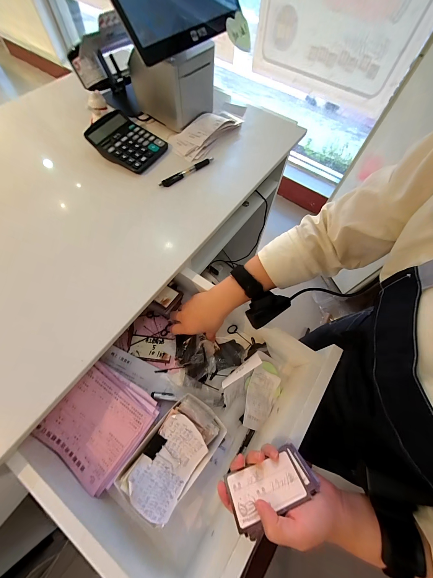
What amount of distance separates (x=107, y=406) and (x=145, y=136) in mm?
555

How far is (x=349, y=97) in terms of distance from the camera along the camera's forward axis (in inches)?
43.15

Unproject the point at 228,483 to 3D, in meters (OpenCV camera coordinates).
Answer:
(0.015, 0.240, 0.277)

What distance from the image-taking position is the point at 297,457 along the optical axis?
0.292m

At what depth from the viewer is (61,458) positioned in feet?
1.149

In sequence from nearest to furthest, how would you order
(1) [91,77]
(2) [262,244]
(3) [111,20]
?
(3) [111,20]
(1) [91,77]
(2) [262,244]

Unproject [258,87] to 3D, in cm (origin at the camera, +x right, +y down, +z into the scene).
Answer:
(39.8, -193.6, 215.6)

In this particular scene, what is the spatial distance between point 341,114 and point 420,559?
265.8cm

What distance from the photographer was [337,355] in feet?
1.234

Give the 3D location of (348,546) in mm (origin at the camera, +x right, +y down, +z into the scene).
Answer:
(142, 276, 242)

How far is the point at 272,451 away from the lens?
0.292 meters

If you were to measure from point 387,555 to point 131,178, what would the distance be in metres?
0.674

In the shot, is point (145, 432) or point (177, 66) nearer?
point (145, 432)

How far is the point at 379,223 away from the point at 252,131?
47.1 cm

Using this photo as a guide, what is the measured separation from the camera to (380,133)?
0.870 metres

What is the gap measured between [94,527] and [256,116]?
0.840 meters

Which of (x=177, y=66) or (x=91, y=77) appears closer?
(x=177, y=66)

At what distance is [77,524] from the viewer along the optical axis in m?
0.284

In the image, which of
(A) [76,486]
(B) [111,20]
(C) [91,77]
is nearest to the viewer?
(A) [76,486]

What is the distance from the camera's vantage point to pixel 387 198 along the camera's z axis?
0.754 ft

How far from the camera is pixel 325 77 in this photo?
1.155 m

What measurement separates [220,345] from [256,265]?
7.94 inches

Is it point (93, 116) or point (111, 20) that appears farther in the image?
point (93, 116)
